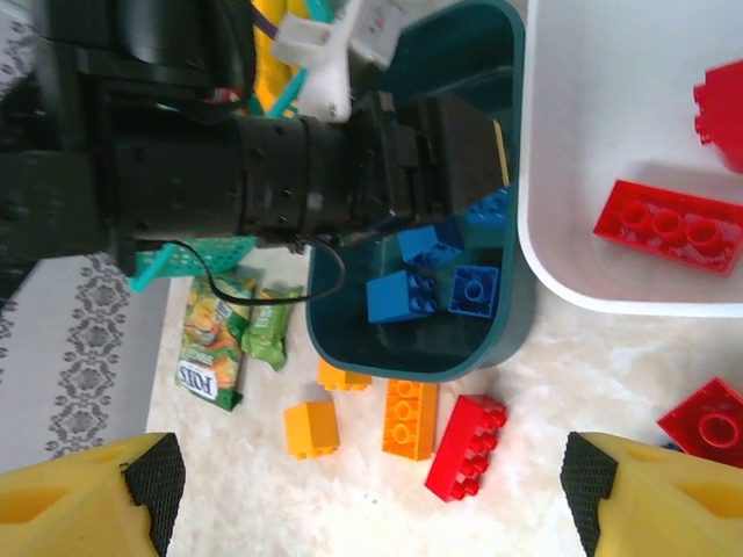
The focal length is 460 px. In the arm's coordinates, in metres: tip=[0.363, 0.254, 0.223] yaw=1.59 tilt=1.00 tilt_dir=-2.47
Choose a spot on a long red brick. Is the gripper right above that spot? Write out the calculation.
Long red brick: pixel (670, 226)
Spot straight below the gripper: (645, 429)
Gap right in the picture ≈ 0.032 m
Gap up in the picture ≈ 0.098 m
Picture right, in the arm's axes = (cos(yaw), sin(yaw)) = (cos(1.59), sin(1.59)) = (-0.019, 1.000)
Picture up, in the arm's axes = (-sin(yaw), cos(yaw)) = (-1.000, -0.019)
Move = gap right × picture right + gap up × picture up = 0.032 × (-0.019, 1.000) + 0.098 × (-1.000, -0.019) = (-0.099, 0.030) m
Target = tip + move = (0.363, 0.254) + (-0.099, 0.030) = (0.264, 0.284) m
Distance to move = √((-0.099)² + 0.030²) = 0.103 m
Lined up (within 0.02 m)? 0.103 ≥ 0.02, so no
